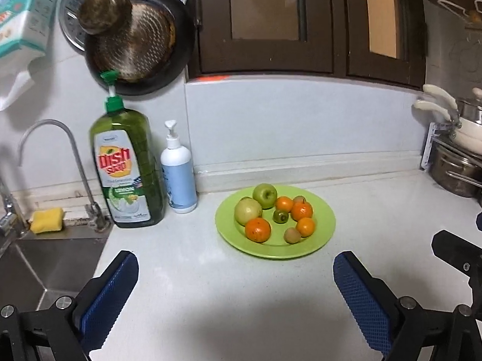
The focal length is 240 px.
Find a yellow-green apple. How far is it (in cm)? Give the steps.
Position in the image: (248, 211)
Endpoints: (234, 217), (258, 203)
Size in pixels = √((258 - 234)² + (217 - 203)²) = 28 px
Physical size ≈ 4.9 cm
Distance = focal length × physical size / size in pixels = 240 × 4.9 / 28 = 42.0 cm
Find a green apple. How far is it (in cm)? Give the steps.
Position in the image: (264, 195)
Endpoints: (257, 185), (274, 205)
Size in pixels = √((274 - 257)² + (205 - 185)²) = 26 px
Physical size ≈ 5.0 cm
Distance = focal length × physical size / size in pixels = 240 × 5.0 / 26 = 46.2 cm
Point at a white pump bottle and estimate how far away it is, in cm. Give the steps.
Position in the image: (178, 174)
Endpoints: (162, 169), (193, 164)
Size in pixels = √((193 - 162)² + (169 - 164)²) = 31 px
Physical size ≈ 5.8 cm
Distance = focal length × physical size / size in pixels = 240 × 5.8 / 31 = 44.9 cm
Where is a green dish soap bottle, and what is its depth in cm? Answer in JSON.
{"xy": [127, 170], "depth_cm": 37.5}
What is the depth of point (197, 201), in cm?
51.9
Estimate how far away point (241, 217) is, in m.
0.41
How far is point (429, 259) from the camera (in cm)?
30.5
